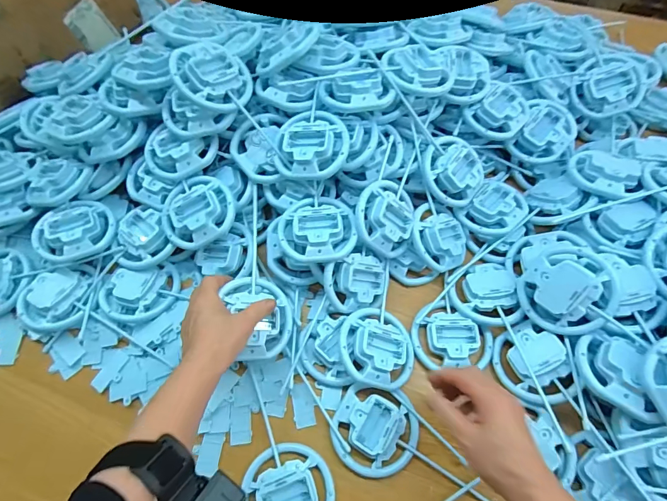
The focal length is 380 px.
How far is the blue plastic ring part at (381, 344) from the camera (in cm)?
47.2
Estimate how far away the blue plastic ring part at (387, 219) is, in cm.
50.7
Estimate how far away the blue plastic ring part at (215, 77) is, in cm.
49.8
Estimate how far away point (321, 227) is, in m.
0.483
